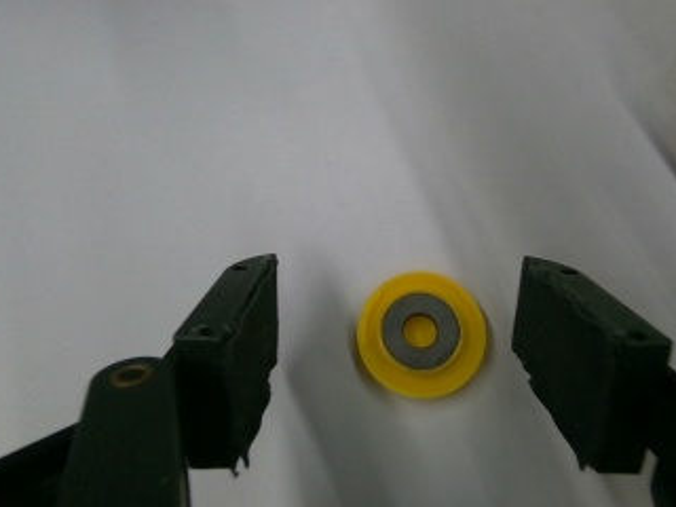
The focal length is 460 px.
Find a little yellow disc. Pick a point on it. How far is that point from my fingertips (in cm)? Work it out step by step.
Where the fingertips would meet: at (388, 288), depth ≈ 11.2 cm
Little yellow disc: at (432, 381), depth ≈ 10.4 cm
Forward = object depth - fingertip depth = 10.4 - 11.2 = -0.8 cm
Right of the fingertips ≈ 0.9 cm
Down from the fingertips ≈ 2.0 cm
Distance = √(forward² + right² + down²) = √((-0.8)² + 0.9² + 2.0²) = 2.3 cm
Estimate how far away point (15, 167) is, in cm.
14.0
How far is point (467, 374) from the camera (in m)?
0.10
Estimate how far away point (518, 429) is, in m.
0.10
